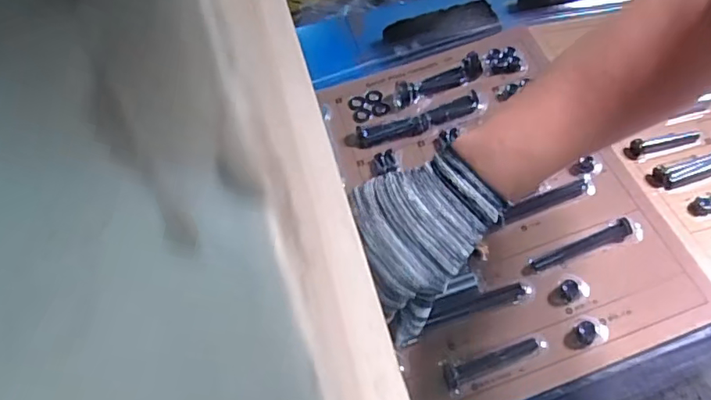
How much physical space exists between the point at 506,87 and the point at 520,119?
235 millimetres

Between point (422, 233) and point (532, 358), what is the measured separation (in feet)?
0.524

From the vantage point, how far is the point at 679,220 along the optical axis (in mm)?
463

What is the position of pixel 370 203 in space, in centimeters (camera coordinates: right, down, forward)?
(1.2, 0.2, 36.7)

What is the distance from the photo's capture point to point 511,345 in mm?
427

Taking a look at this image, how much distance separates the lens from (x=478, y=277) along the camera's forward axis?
0.463 meters

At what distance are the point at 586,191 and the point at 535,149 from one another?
18.2cm

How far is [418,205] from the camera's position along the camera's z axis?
36.1 cm

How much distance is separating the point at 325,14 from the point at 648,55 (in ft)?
7.031

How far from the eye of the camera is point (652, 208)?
0.474m

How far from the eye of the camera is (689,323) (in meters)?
0.411

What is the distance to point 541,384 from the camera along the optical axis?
1.359ft

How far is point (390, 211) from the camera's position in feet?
1.181

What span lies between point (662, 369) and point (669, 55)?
0.239 m

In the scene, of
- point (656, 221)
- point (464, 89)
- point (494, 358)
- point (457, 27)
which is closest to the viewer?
point (494, 358)

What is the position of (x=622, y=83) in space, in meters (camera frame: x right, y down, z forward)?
(0.171, -0.075, 0.327)

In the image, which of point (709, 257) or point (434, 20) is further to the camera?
point (434, 20)

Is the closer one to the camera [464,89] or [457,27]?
[464,89]

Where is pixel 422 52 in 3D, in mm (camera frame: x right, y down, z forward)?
(81, -176, 633)

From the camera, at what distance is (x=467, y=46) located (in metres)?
0.624

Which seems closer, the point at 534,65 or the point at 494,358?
the point at 494,358

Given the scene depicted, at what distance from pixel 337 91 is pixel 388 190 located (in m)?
0.283

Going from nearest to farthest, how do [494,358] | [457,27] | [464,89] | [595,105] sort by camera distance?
1. [595,105]
2. [494,358]
3. [464,89]
4. [457,27]
